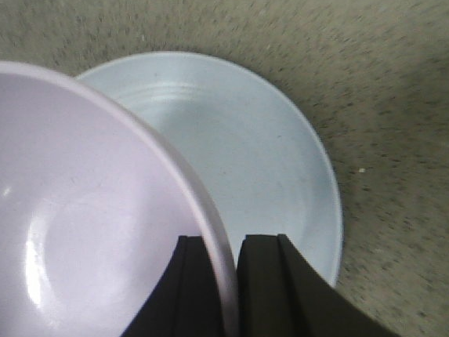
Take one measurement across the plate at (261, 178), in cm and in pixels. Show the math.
Physical span ≈ 18.2 cm
Edges: (152, 52), (338, 267)
Apparent span = √((338 - 152)² + (267 - 52)²) = 284 px
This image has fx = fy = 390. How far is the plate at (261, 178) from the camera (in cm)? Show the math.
Distance from the camera = focal length · physical span / apparent span = 390 · 18.2 / 284 = 25.0 cm
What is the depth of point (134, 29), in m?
0.312
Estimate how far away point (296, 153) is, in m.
0.258
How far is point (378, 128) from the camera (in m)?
0.274
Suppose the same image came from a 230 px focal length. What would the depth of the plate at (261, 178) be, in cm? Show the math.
Distance from the camera = focal length · physical span / apparent span = 230 · 18.2 / 284 = 14.7 cm
